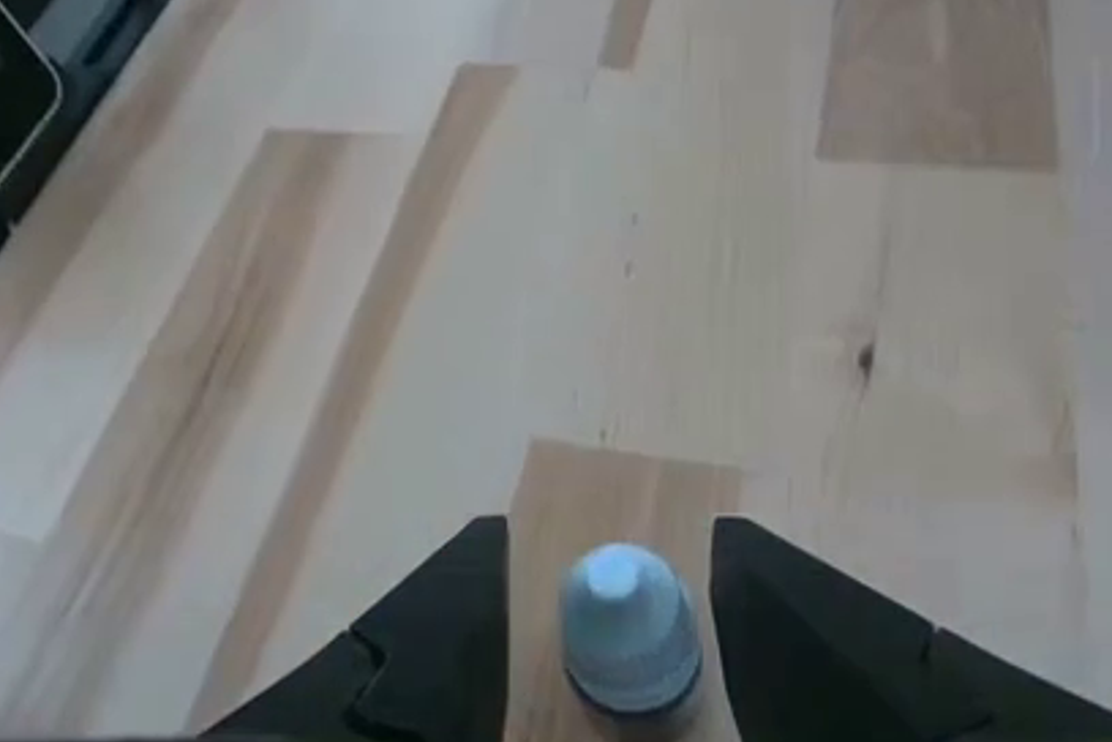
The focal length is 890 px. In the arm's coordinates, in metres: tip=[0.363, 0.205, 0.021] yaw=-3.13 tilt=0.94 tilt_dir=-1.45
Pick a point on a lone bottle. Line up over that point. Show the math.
Lone bottle: pixel (625, 626)
Spot straight below the gripper: (610, 550)
Offset right in the image ≈ 0.001 m
Offset up in the image ≈ -0.011 m
Image right, in the arm's axes = (cos(yaw), sin(yaw)) = (cos(-3.13), sin(-3.13)) = (-1.000, -0.012)
Image up, in the arm's axes = (-sin(yaw), cos(yaw)) = (0.012, -1.000)
Move = offset right × image right + offset up × image up = 0.001 × (-1.000, -0.012) + (-0.011) × (0.012, -1.000) = (-0.001, 0.011) m
Goal = tip + move = (0.363, 0.205) + (-0.001, 0.011) = (0.362, 0.216) m
Length of the move = √((-0.001)² + 0.011²) = 0.011 m
Already lined up (within 0.02 m)? 0.011 < 0.02, so yes
